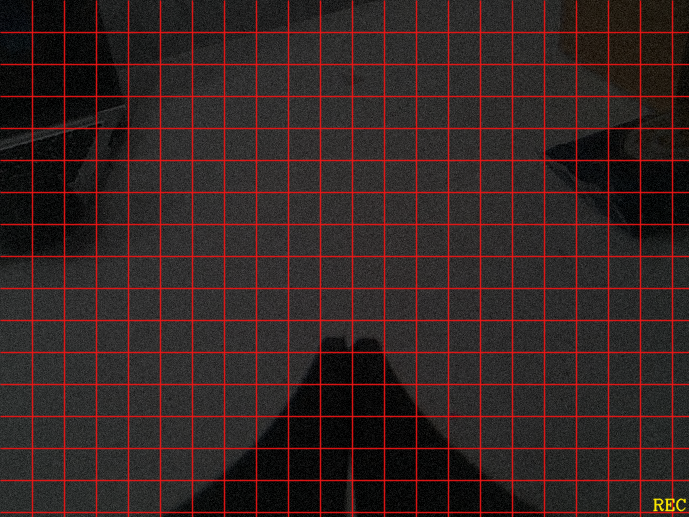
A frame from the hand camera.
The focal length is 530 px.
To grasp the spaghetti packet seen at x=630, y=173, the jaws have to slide right.
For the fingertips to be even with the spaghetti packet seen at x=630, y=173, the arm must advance one hundred eighty-nine millimetres.
